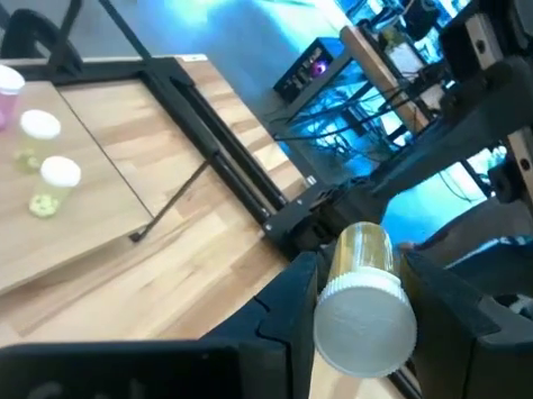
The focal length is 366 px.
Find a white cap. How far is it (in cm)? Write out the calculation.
Position in the image: (363, 295)
Opposite edges: (365, 269), (365, 377)
Span in pixels = 377 - 269 = 108 px
True span ≈ 2.4 cm
Distance = focal length × true span / span in pixels = 366 × 2.4 / 108 = 8.1 cm
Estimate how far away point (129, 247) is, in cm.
41.7
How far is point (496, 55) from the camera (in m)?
0.171
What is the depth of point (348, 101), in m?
2.673
